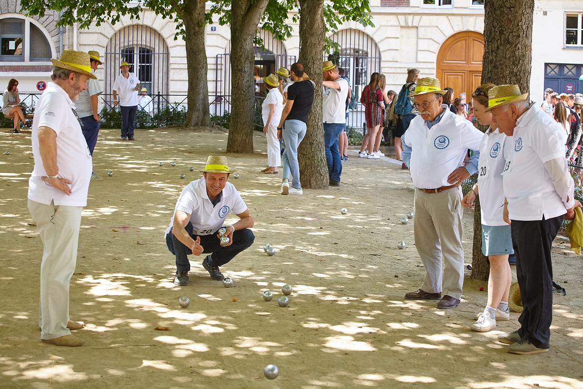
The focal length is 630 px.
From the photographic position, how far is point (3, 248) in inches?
267

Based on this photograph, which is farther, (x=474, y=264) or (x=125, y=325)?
(x=474, y=264)

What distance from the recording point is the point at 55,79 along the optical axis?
4.34m

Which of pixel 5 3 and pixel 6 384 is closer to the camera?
pixel 6 384

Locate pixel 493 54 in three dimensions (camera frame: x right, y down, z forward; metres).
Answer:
(1.95, -1.35, 6.12)

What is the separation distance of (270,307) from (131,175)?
24.0ft

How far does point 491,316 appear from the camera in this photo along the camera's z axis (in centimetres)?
495

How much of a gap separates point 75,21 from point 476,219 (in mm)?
17863

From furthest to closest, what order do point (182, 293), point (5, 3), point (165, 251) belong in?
point (5, 3)
point (165, 251)
point (182, 293)

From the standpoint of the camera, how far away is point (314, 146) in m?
11.2

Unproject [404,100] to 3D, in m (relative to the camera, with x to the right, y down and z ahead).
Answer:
(2.46, -2.04, 13.80)

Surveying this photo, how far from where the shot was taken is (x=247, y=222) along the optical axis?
5.81 meters

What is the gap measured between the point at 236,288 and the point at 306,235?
2270 millimetres

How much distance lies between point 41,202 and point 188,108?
16.6 meters

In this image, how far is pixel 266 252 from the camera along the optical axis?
712 centimetres

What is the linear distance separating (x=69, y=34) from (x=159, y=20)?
12.9 feet

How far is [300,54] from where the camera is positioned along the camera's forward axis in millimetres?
11055

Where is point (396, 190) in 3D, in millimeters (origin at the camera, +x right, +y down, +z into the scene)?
(1939, -73, 11688)

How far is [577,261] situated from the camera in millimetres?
7395

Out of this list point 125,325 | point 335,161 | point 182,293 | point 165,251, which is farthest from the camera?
point 335,161

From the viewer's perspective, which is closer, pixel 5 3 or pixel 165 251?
pixel 165 251

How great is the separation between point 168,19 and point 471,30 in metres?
13.9

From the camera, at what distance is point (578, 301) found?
5.86 meters
